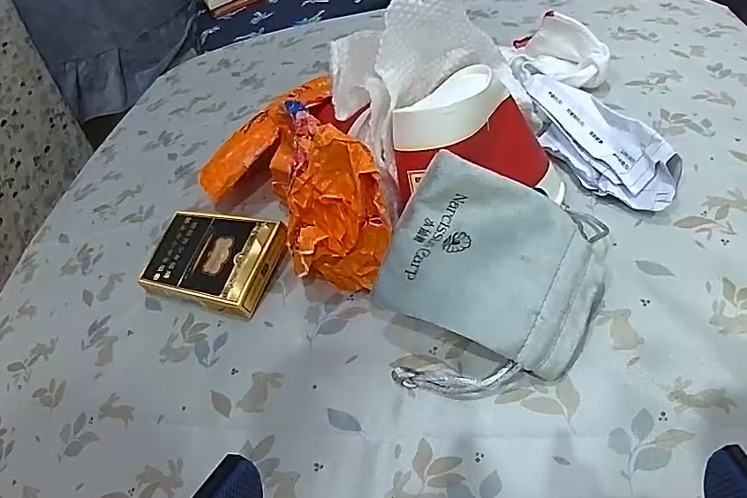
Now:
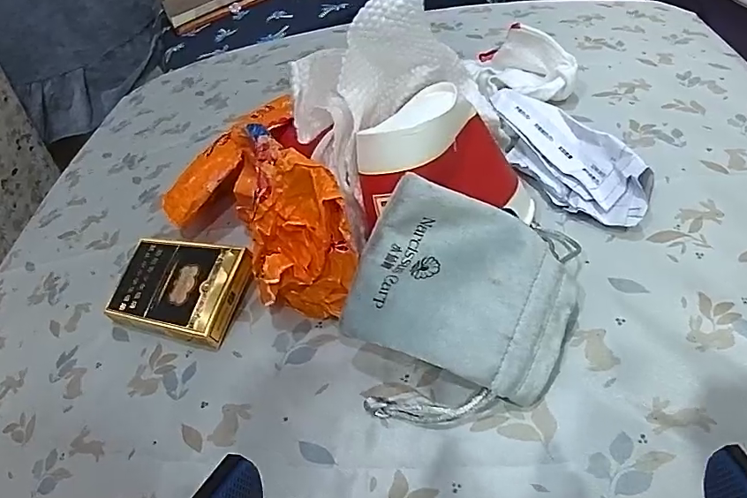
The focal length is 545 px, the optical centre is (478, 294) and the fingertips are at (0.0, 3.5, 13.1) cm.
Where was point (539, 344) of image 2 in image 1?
[565, 321]
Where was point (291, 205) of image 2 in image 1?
[328, 179]
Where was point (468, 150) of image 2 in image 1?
[501, 131]
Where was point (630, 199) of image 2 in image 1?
[658, 184]
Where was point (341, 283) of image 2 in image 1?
[374, 256]
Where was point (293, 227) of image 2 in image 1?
[329, 200]
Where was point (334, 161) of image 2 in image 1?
[370, 137]
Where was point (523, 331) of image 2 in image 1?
[550, 307]
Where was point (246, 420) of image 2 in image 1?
[276, 388]
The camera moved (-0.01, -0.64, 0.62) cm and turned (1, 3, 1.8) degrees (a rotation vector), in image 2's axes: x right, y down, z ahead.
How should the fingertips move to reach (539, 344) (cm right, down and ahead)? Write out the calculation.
Same point in image 1: (565, 321)
Lens distortion: small
Corrected for the turn = (565, 321) rotated by (-1, -3, -1.8) degrees = (537, 328)
Parallax in y = 328 - 344 = -16 px
Pixels from centre = 328 - 294 = 34 px
Depth = (focal length * move down - pixels from centre * move ahead) / parallax = (545 * (-0.64) - 34 * 0.62) / (-16) = (-348.8 - 21.08) / (-16) = -369.88 / (-16) = 23.1 cm
Right of the camera = (x - centre x) * depth / focal length = (539 - 478) * 23.1 / 545 = 2.6 cm
Down from the camera = (y - centre y) * depth / focal length = (344 - 294) * 23.1 / 545 = 2.1 cm
Offset = (right, down, depth) - fingertips = (2.6, 2.1, 23.1) - (0.0, 3.5, 13.1) = (2.6, -1.4, 10.0) cm
Is that point where the fingertips would close? no
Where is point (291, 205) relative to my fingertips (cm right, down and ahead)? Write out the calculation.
Same point in image 1: (328, 179)
Lens distortion: small
Corrected for the turn = (328, 179) rotated by (-1, -3, -1.8) degrees = (294, 192)
Parallax in y = 192 - 205 = -13 px
Pixels from centre = 192 - 294 = -102 px
Depth = (focal length * move down - pixels from centre * move ahead) / parallax = (545 * (-0.64) - (-102) * 0.62) / (-13) = (-348.8 - (-63.24)) / (-13) = -285.56 / (-13) = 22.0 cm
Right of the camera: about -8.0 cm
Down from the camera: about -3.8 cm
Offset = (right, down, depth) - fingertips = (-8.0, -3.8, 22.0) - (0.0, 3.5, 13.1) = (-8.0, -7.3, 8.9) cm
Is that point where the fingertips would close? no
